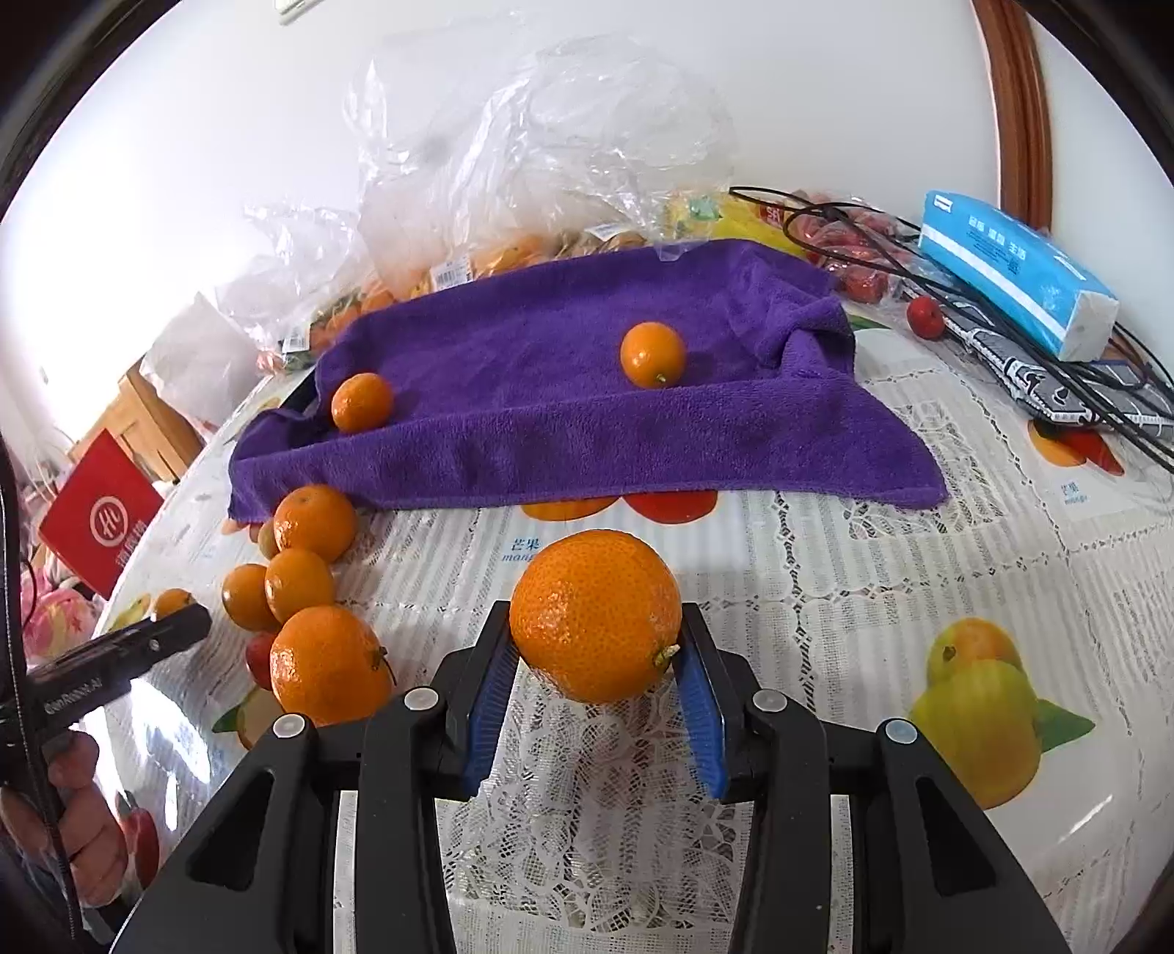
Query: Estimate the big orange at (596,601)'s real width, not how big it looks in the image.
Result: 1.6 inches.
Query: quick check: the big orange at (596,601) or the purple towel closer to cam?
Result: The big orange.
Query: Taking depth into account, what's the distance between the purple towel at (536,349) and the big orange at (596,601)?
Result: 8.6 inches.
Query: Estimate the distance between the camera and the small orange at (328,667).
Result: 4.3 inches.
